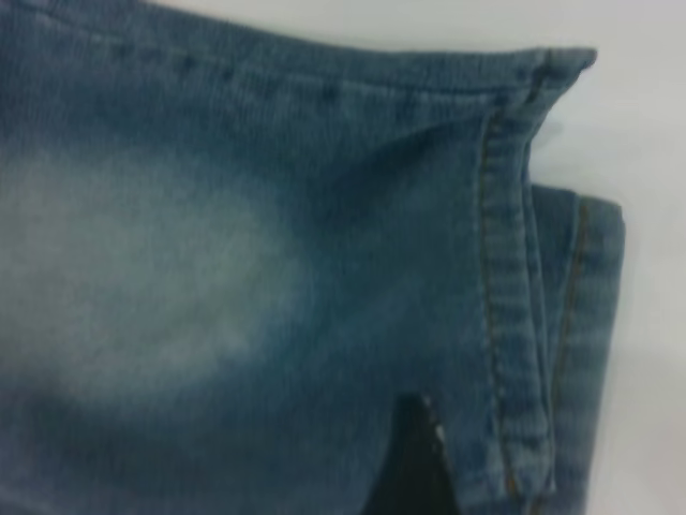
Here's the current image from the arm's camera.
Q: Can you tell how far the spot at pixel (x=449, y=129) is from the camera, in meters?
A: around 0.266 m
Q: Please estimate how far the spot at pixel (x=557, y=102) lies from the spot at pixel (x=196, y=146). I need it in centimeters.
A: around 15.1 cm
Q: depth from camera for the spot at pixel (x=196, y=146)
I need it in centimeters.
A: around 27.7 cm
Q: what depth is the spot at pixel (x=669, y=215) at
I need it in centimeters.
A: around 25.8 cm
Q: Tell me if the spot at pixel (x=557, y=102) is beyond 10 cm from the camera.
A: yes
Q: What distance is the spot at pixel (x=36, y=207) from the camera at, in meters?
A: around 0.275 m
